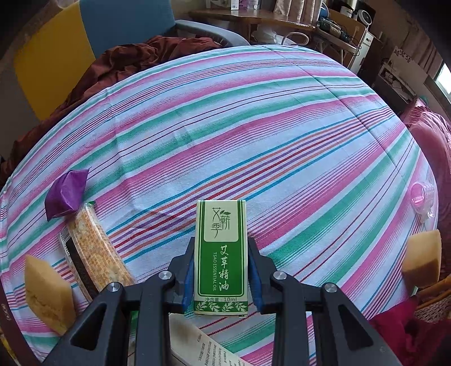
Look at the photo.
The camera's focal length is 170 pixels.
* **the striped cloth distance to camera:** 7 in
